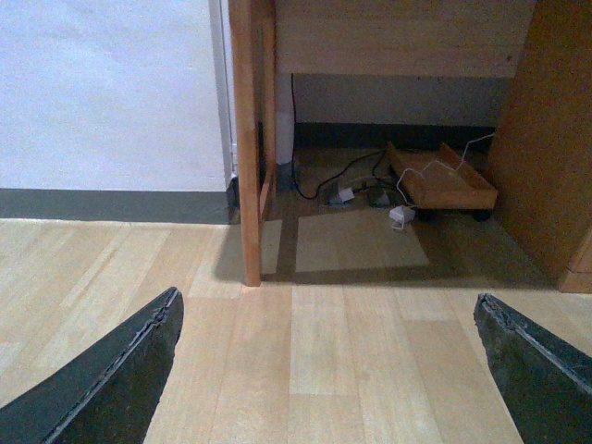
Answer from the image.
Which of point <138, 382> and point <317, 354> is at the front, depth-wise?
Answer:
point <138, 382>
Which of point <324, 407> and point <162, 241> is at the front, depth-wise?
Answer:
point <324, 407>
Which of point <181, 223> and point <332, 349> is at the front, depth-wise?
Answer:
point <332, 349>
